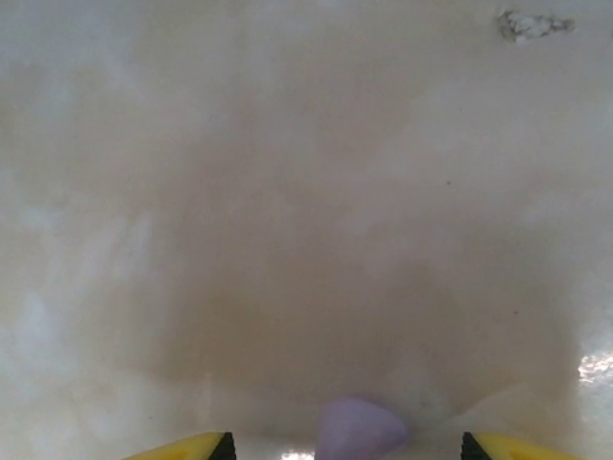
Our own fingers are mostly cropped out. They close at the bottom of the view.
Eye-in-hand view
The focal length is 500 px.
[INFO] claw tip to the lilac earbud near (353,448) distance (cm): 0.2
